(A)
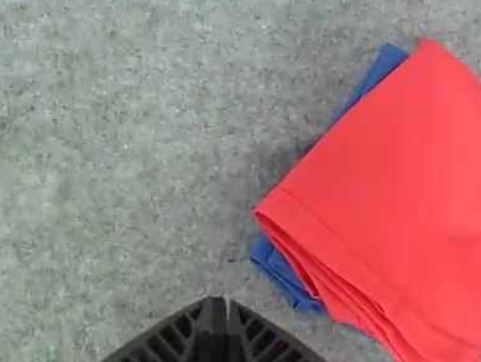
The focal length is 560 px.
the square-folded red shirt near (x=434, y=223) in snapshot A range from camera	30.9 centimetres
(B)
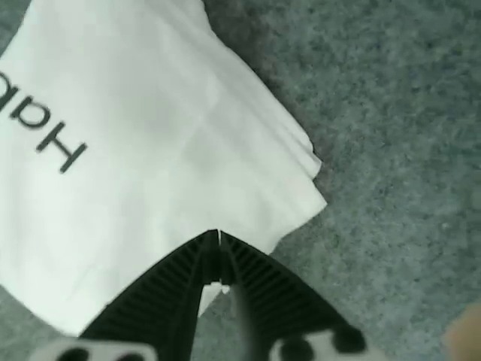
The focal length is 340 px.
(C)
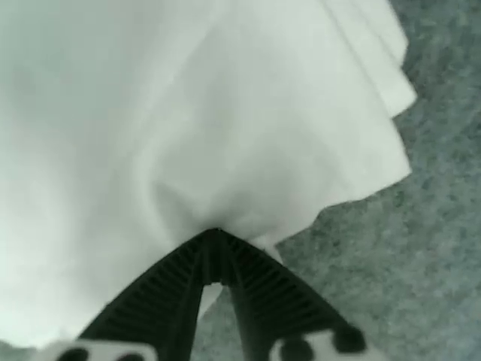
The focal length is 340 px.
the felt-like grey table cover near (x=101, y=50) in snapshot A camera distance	33.8 centimetres
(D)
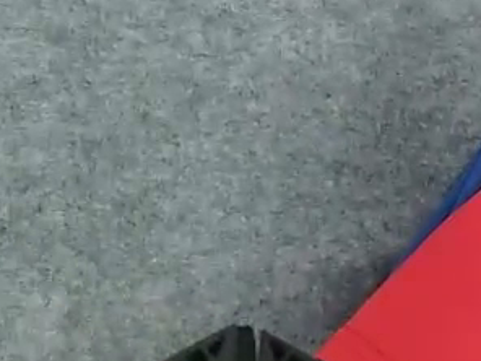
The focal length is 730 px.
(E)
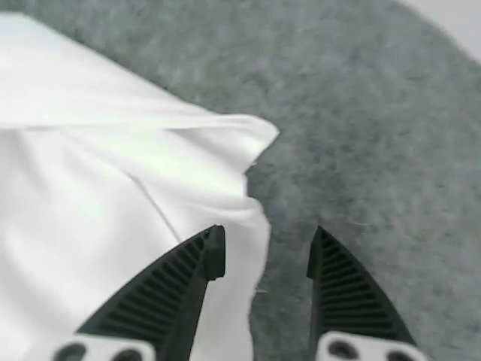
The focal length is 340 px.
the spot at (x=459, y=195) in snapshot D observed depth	34.7 centimetres
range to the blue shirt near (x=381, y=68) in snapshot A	35.6 centimetres
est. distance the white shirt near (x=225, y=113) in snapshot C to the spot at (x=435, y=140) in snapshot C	7.3 centimetres
